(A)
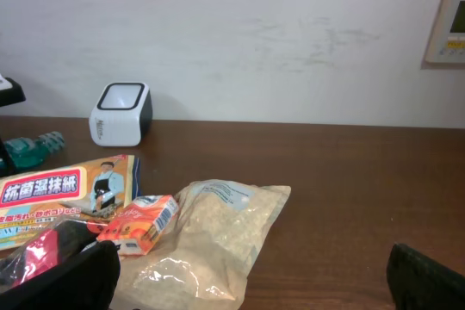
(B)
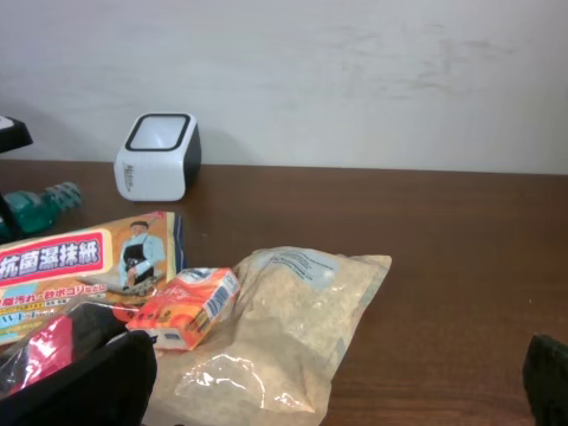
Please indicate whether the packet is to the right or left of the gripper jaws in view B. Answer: Left
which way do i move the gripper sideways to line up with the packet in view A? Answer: Left
